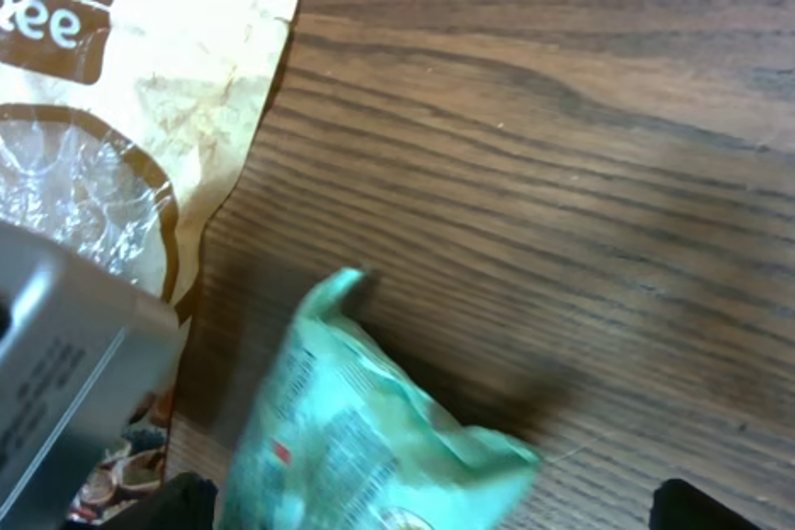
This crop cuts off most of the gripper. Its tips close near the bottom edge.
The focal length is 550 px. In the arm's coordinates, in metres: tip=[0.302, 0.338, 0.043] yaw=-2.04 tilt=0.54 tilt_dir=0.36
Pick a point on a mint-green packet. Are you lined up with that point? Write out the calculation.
Mint-green packet: at (372, 490)
Going straight down, the gripper lands at: (498, 452)
Gap right in the picture ≈ -0.025 m
Gap up in the picture ≈ -0.010 m
Picture right, in the arm's axes = (cos(yaw), sin(yaw)) = (cos(-2.04), sin(-2.04)) = (-0.452, -0.892)
Picture up, in the arm's axes = (-sin(yaw), cos(yaw)) = (0.892, -0.452)
Move = gap right × picture right + gap up × picture up = -0.025 × (-0.452, -0.892) + (-0.010) × (0.892, -0.452) = (0.002, 0.027) m
New position = tip + move = (0.302, 0.338) + (0.002, 0.027) = (0.304, 0.365) m
Length of the move = √(0.002² + 0.027²) = 0.027 m
Lined up (within 0.02 m)? 0.027 ≥ 0.02, so no
